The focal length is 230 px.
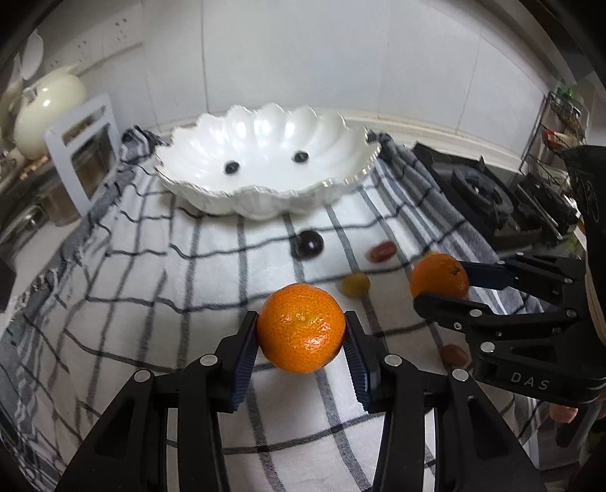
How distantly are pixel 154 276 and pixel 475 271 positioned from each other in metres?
0.28

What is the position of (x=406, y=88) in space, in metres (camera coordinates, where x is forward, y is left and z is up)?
(0.359, -0.224, 0.356)

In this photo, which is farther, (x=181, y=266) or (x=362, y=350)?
(x=181, y=266)

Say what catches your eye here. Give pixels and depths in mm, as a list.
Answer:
- bowl [265, 151]: 345 mm
- cloth [152, 284]: 193 mm

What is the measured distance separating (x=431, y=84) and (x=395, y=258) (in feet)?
1.46

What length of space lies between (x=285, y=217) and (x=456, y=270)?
0.18 metres

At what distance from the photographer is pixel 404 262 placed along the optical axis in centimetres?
22.4

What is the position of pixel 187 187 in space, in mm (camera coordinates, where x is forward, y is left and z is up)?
(177, 97, 60)

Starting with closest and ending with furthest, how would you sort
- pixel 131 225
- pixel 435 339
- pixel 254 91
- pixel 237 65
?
pixel 435 339
pixel 131 225
pixel 237 65
pixel 254 91

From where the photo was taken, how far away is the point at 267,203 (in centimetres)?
19.2

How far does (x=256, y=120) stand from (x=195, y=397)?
40.8cm

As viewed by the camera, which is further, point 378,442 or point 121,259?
point 121,259

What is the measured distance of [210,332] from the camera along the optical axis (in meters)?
0.17

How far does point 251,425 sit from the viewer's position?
128 mm

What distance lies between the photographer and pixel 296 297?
10.6 centimetres

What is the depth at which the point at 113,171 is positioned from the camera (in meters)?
0.29

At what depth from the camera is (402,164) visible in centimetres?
30.6

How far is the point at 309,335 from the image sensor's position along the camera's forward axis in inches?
3.79
